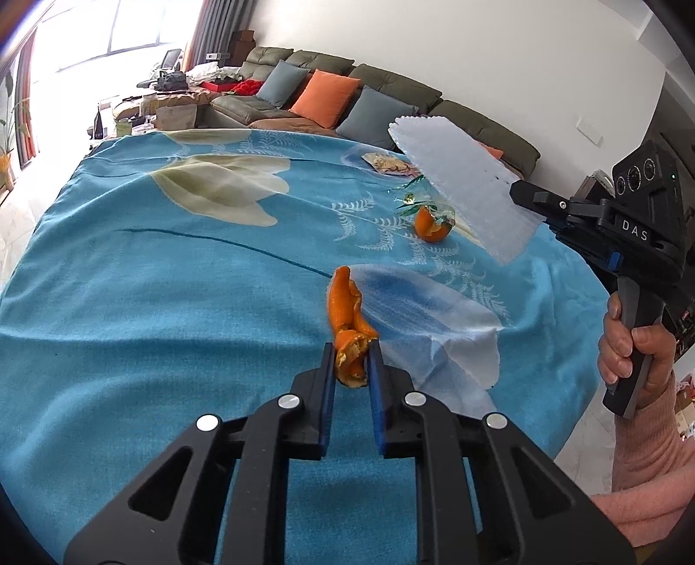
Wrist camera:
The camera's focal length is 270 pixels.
Who's farther from the camera here, the blue floral tablecloth near x=152, y=304 or the spot at pixel x=267, y=224?
Answer: the spot at pixel x=267, y=224
How long would a straight line from the blue floral tablecloth near x=152, y=304 to the spot at pixel x=410, y=144 be? (in cm)
Answer: around 18.1 centimeters
Find the distance between the spot at pixel x=410, y=144 and the camera. (in cm)
Answer: around 14.9 centimeters
Taking the spot at pixel x=298, y=417 as the reference, how far behind it is the spot at pixel x=460, y=95 in depth? (in cm)
Answer: around 121.0 centimeters
Distance of the spot at pixel x=365, y=414 from camera < 29 centimeters?
Answer: yep
Find the real distance, not the image one, between the spot at pixel x=482, y=375 and the spot at pixel x=298, y=417. (in cm)
Answer: around 13.9 centimeters
Depth to the spot at pixel x=482, y=375, please. (in cm)
Answer: around 15.9 centimeters
quick q: the spot at pixel x=340, y=134 under 60 centimeters from the cam?
Answer: nope
